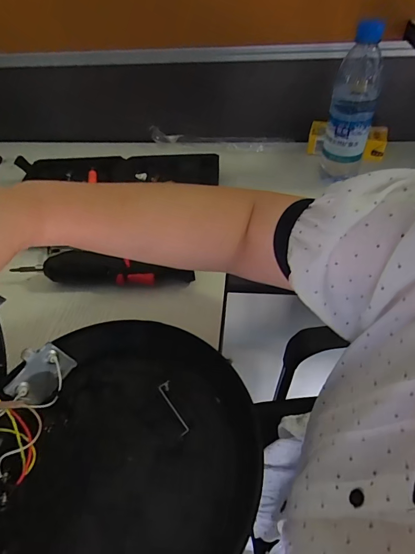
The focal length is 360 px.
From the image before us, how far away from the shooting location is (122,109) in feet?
2.361

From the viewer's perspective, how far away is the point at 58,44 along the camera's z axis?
729 millimetres

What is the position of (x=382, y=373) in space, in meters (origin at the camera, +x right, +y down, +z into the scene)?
(0.131, 0.072, 0.272)

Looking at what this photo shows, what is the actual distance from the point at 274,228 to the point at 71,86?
57.3cm

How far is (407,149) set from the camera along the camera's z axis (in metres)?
0.683

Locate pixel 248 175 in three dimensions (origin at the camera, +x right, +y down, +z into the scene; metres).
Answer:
(0.074, -0.184, 0.663)

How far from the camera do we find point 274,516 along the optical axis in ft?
1.655

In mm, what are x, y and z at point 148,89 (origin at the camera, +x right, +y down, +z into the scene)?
(-109, -347, 675)

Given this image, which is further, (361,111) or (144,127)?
(144,127)

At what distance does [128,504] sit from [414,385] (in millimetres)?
249

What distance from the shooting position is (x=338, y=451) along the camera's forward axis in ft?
0.888

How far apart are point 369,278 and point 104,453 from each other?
283mm

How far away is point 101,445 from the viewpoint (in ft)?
1.136

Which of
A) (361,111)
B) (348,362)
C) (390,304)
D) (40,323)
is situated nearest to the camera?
(390,304)

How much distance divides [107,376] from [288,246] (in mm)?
228

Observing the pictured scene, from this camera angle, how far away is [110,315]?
471 mm

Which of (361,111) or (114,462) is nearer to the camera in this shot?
(114,462)

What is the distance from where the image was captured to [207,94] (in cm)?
67.0

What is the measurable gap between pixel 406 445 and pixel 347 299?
0.118 metres

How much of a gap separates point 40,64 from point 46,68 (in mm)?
13

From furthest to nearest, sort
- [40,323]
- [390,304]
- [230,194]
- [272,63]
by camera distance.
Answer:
[272,63]
[40,323]
[230,194]
[390,304]

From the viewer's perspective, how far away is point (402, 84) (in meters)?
0.625

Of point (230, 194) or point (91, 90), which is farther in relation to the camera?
point (91, 90)
